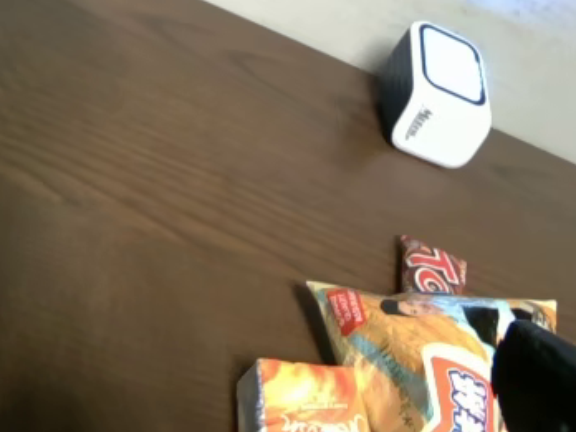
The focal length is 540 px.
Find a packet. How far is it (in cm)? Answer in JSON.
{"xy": [300, 408], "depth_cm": 22.5}
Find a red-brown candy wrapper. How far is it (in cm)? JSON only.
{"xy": [432, 268], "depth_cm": 37.1}
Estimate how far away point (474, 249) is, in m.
0.431
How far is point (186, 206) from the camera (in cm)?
33.2
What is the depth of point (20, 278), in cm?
25.1
